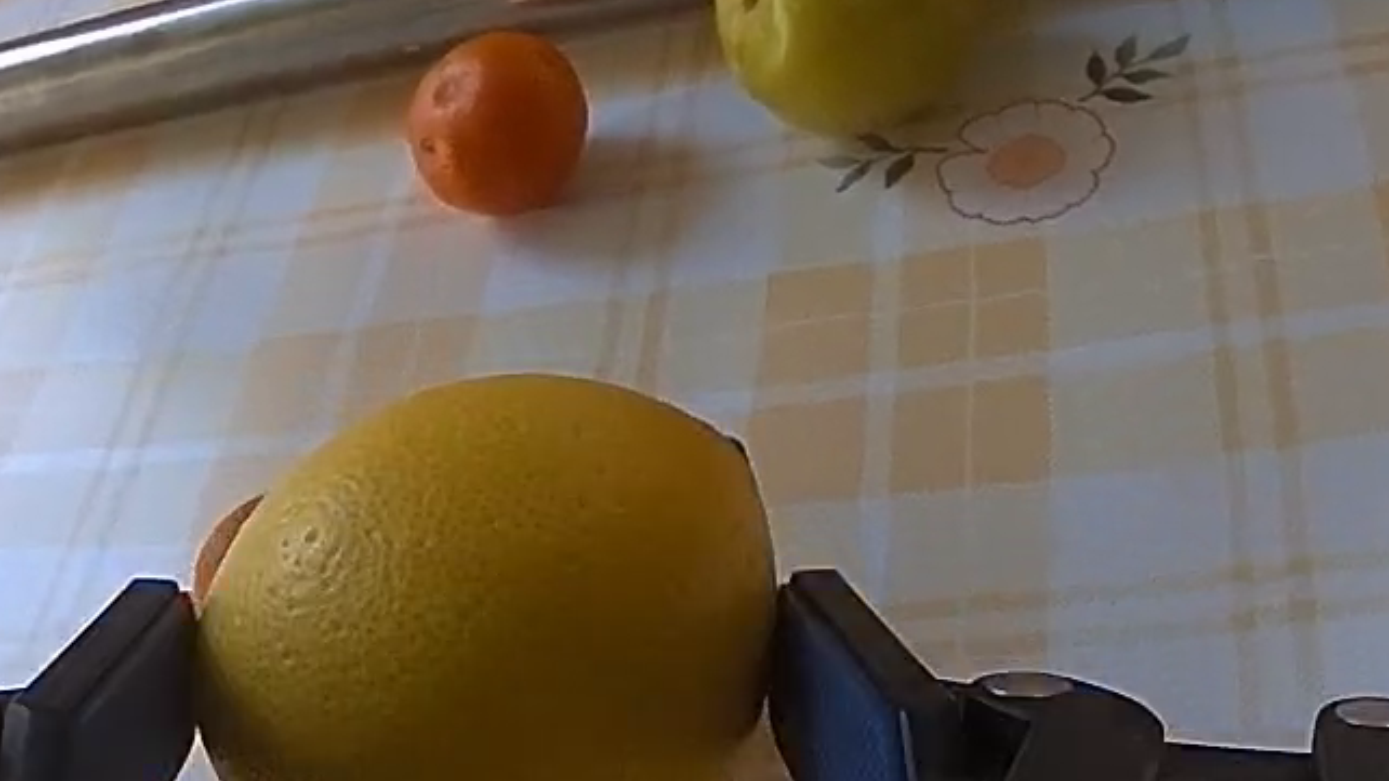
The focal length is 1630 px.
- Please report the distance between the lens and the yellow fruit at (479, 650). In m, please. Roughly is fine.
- Maybe 0.12 m.
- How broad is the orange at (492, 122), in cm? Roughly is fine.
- About 3 cm.
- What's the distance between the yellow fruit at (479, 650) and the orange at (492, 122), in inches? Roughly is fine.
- roughly 7 in
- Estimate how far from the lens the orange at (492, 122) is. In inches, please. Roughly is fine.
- About 12 in from the camera.
